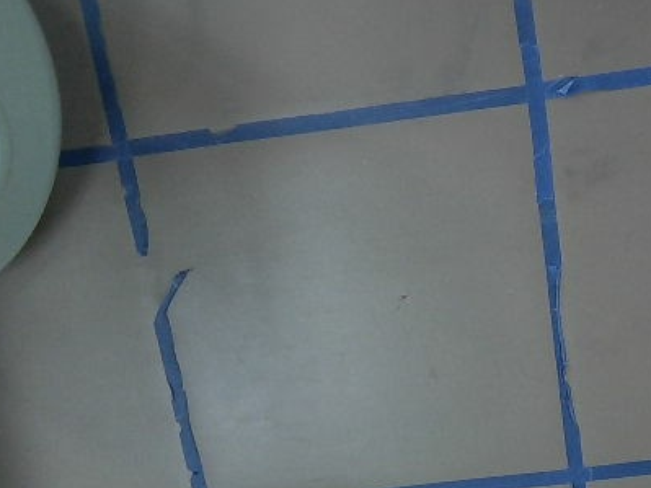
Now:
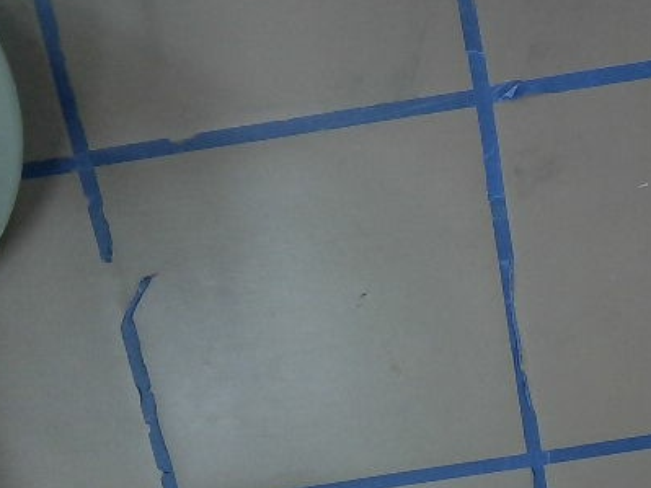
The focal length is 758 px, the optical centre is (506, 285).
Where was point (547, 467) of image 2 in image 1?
[589, 484]
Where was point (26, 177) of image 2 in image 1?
[64, 164]
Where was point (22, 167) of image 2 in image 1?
[59, 153]
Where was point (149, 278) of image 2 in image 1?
[184, 273]
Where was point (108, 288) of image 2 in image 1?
[143, 281]
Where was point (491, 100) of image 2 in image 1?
[544, 96]
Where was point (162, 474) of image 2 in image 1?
[191, 474]
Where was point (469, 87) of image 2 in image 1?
[521, 82]
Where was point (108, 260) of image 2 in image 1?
[144, 253]
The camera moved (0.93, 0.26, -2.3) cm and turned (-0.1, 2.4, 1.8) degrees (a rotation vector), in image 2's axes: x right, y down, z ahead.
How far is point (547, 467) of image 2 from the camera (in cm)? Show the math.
In image 1: (589, 484)
Lens distortion: small
With the camera's turn undone = (589, 484) rotated by (0.1, -2.4, -1.8) degrees = (563, 480)
Disparity in x = 563 − 547 = 16 px
Pixels from centre = 563 − 506 = 57 px
Depth = (focal length × move right − pixels from centre × move ahead) ÷ disparity = (758 × 0.93 − 57 × (-2.3)) ÷ 16 = (704.94 − (-131.1)) ÷ 16 = 836.04 ÷ 16 = 52.3 cm
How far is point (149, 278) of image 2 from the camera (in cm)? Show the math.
In image 1: (184, 273)
Lens distortion: small
With the camera's turn undone = (184, 273) rotated by (0.1, -2.4, -1.8) degrees = (146, 282)
Disparity in y = 282 − 278 = 4 px, too small to triangulate
Depth ≈ 47.7 cm
